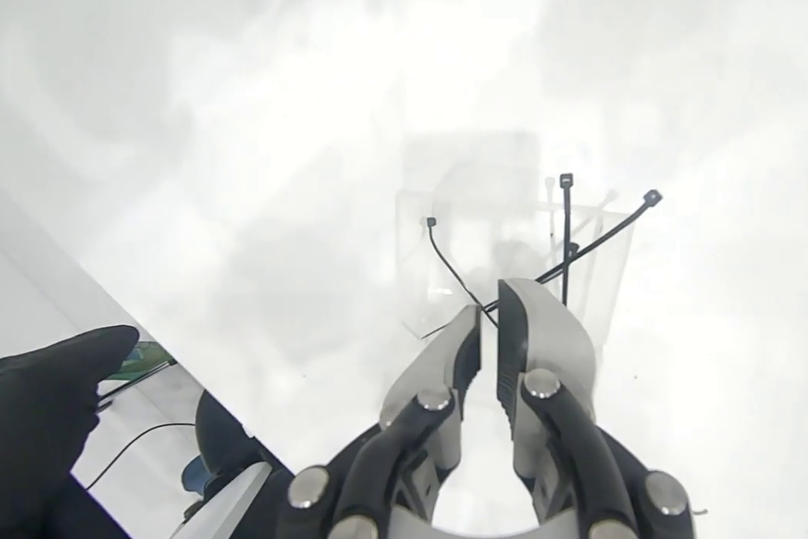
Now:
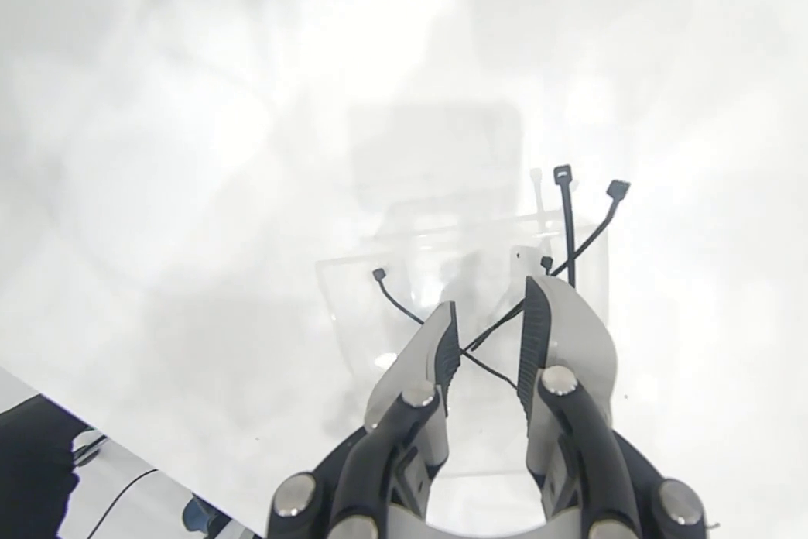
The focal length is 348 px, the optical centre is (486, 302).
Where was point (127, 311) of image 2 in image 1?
[218, 249]
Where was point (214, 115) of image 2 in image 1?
[324, 95]
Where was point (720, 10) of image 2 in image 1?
[749, 54]
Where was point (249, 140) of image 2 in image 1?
[348, 118]
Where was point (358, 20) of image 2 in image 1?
[454, 32]
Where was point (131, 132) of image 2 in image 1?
[254, 100]
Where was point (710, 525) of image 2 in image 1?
[697, 511]
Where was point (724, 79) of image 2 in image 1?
[748, 110]
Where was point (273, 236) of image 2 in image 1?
[352, 199]
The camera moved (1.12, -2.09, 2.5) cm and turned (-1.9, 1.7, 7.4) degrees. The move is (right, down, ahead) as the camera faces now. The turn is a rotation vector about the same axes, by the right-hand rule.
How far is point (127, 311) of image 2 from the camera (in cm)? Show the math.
In image 1: (218, 249)
Lens distortion: small
Corrected for the turn = (218, 249) rotated by (1.9, -1.7, -7.4) degrees = (195, 272)
Parallax in x = 195 - 127 = 68 px
Pixels from centre = 195 - 486 = -291 px
Depth = (focal length * move right - pixels from centre * move ahead) / parallax = (348 * 1.12 - (-291) * 2.5) / 68 = (389.76 - (-727.5)) / 68 = 1117.26 / 68 = 16.4 cm
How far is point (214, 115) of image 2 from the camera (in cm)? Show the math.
In image 1: (324, 95)
Lens distortion: small
Corrected for the turn = (324, 95) rotated by (1.9, -1.7, -7.4) degrees = (281, 100)
Parallax in x = 281 - 214 = 67 px
Pixels from centre = 281 - 486 = -205 px
Depth = (focal length * move right - pixels from centre * move ahead) / parallax = (348 * 1.12 - (-205) * 2.5) / 67 = (389.76 - (-512.5)) / 67 = 902.26 / 67 = 13.5 cm
